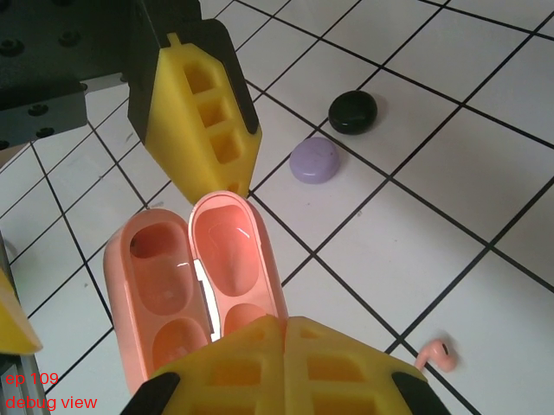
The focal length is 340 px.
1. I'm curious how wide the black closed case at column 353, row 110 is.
Looks like 4.8 centimetres.
